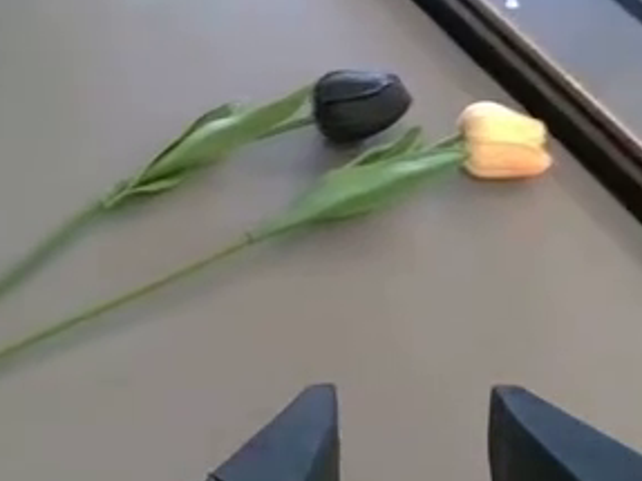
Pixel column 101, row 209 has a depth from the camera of 0.333m.
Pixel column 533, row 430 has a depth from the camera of 0.085m.
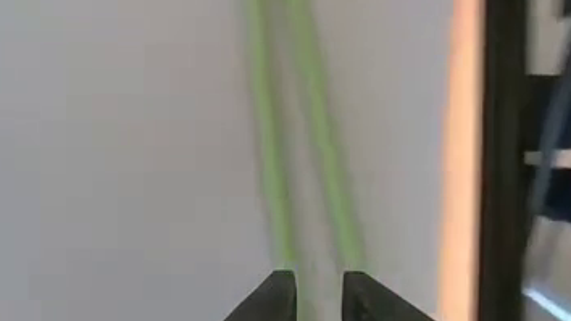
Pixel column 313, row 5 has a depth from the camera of 0.172m.
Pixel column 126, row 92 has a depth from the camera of 0.145m.
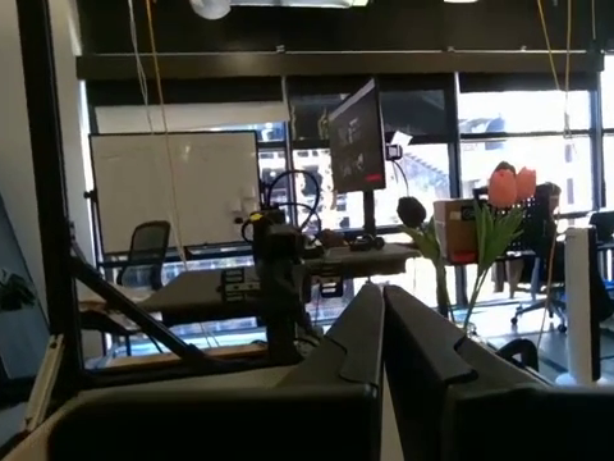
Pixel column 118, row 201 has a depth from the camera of 3.258m.
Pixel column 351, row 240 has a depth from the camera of 1.383m.
